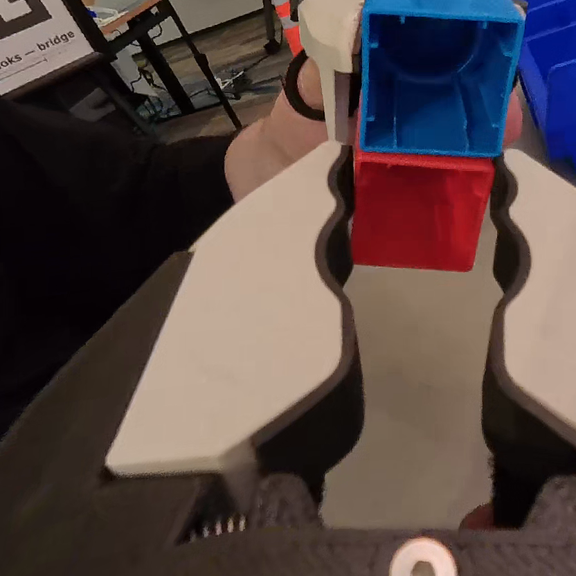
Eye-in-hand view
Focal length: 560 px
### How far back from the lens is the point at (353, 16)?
I'd estimate 5.9 in.

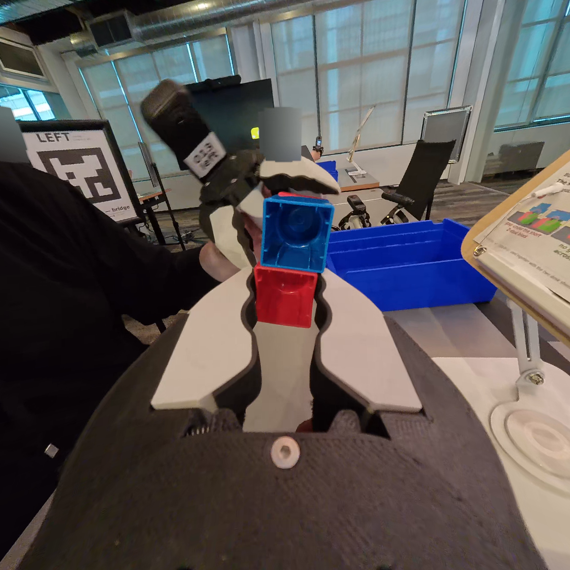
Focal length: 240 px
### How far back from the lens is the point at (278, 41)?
I'd estimate 154.9 in.

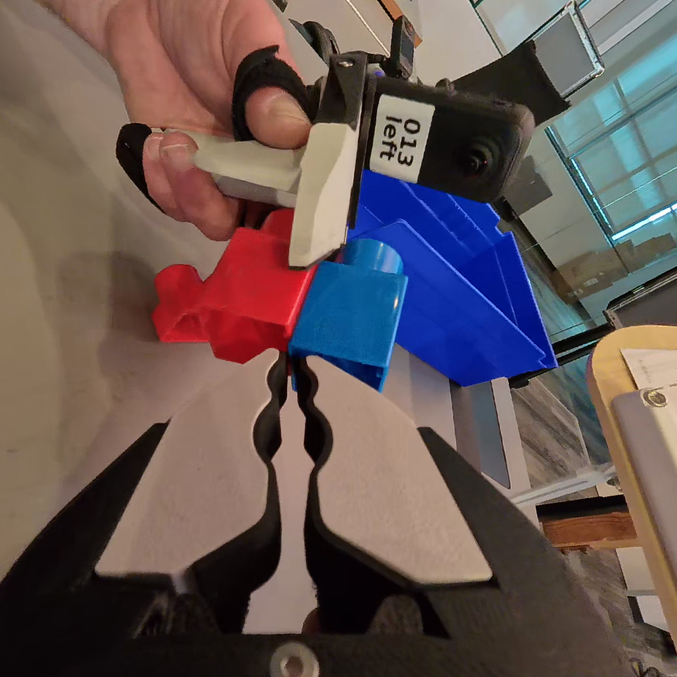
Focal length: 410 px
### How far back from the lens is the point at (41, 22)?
I'd estimate 10.7 in.

